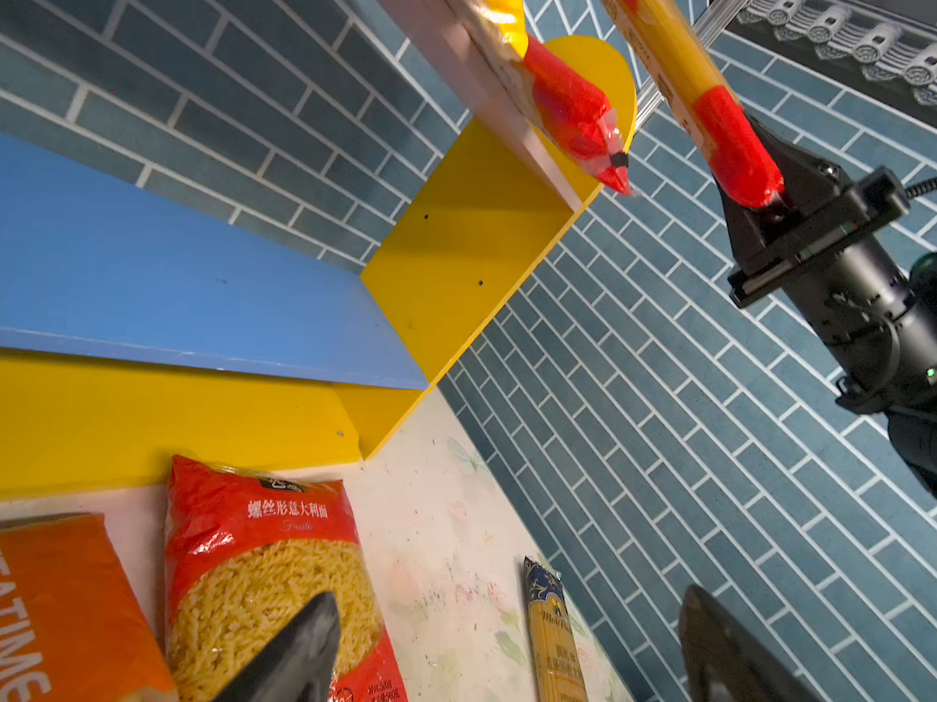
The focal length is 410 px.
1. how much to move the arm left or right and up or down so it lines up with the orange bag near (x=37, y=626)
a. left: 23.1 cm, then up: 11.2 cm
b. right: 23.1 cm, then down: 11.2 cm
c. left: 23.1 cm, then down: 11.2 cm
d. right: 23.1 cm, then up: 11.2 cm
c
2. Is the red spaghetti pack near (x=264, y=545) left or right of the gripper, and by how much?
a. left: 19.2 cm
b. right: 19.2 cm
a
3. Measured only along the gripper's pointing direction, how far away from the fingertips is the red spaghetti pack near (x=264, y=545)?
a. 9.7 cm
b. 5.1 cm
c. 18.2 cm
c
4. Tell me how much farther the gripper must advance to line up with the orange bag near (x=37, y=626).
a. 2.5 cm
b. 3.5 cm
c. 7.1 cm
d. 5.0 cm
c
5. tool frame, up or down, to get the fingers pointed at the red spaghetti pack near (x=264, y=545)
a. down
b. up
a
